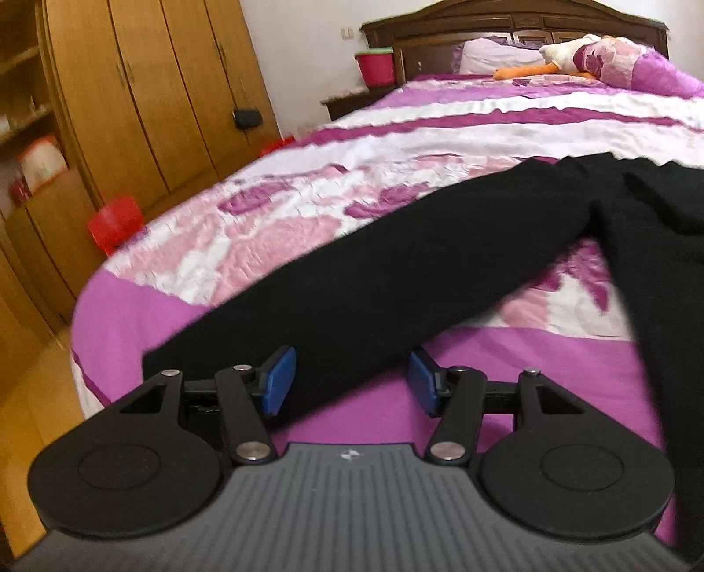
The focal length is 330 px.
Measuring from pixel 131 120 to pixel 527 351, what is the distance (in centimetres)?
196.3

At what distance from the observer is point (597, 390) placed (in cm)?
11.1

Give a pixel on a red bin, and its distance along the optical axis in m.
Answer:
(376,66), 1.757 m

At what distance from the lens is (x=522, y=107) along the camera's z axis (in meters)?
0.60

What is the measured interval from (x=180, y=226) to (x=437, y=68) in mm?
1888

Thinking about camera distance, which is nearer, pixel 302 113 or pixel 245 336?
pixel 245 336

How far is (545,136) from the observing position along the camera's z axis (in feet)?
1.23

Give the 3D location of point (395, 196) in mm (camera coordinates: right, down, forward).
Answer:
(44, -78, 316)

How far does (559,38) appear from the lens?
129.5 centimetres

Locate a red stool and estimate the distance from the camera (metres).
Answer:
(115,222), 1.239 metres

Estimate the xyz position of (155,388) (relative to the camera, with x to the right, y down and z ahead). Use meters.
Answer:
(-0.057, 0.033, 0.081)

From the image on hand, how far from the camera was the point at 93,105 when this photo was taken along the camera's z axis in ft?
3.65

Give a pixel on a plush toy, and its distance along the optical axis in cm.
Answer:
(562, 55), 103.2 cm

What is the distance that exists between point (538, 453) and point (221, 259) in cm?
30.2

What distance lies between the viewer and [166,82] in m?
1.49

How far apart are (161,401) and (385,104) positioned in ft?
4.23

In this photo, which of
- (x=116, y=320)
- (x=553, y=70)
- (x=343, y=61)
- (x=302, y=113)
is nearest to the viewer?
(x=116, y=320)

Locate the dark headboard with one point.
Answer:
(505,26)

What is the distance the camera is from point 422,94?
116.0 cm

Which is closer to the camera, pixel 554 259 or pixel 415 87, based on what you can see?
pixel 554 259

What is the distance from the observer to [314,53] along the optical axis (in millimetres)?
2027

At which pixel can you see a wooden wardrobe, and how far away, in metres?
(145, 97), 1.393 metres
